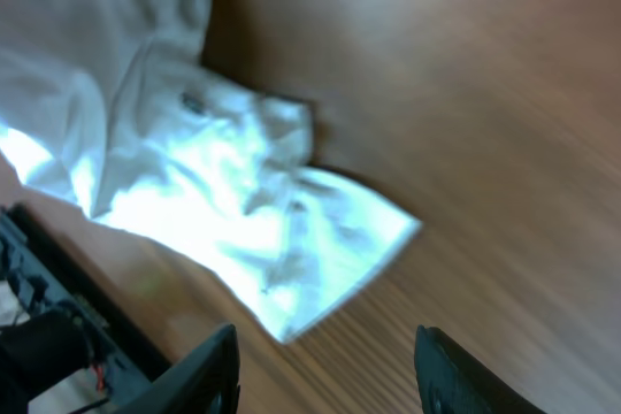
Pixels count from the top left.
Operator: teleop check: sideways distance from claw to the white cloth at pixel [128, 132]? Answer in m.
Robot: Left 0.145 meters.
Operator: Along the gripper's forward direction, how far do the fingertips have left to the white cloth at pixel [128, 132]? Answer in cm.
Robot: 18.3 centimeters.
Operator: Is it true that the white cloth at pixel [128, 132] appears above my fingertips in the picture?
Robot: Yes.
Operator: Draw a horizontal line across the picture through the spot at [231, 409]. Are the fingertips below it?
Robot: No.
